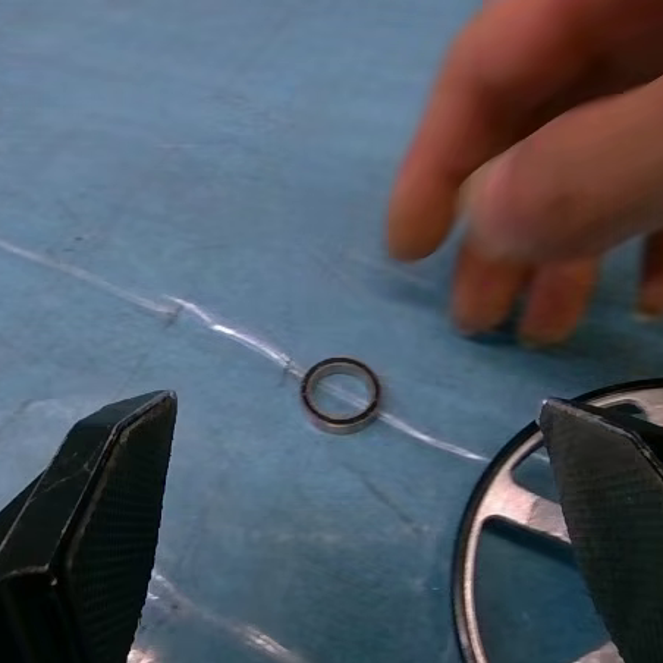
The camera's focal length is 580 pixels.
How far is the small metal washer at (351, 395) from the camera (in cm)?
14.7
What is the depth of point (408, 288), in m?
0.165
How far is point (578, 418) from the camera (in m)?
0.090
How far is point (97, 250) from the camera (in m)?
0.179
